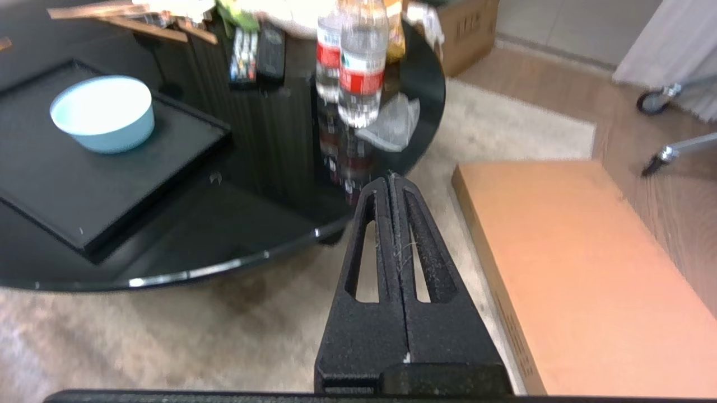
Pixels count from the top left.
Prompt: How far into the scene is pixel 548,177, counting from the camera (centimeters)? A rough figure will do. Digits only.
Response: 102

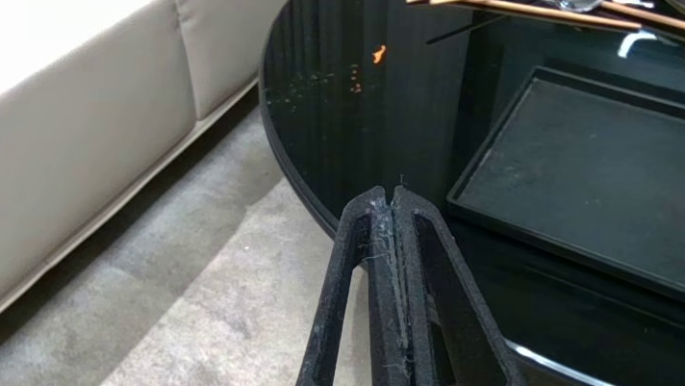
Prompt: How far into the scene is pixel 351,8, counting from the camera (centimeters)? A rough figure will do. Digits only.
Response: 83

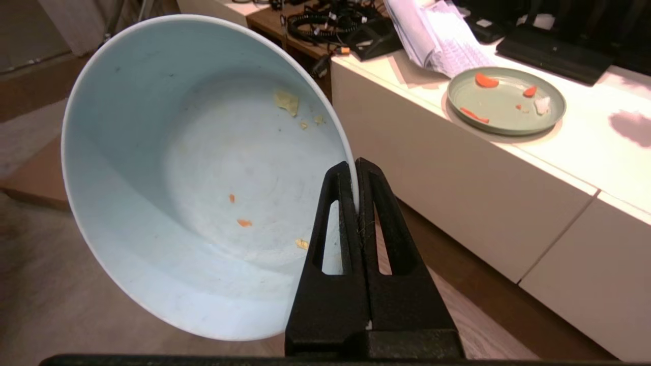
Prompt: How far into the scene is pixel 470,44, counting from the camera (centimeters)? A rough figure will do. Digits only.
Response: 75

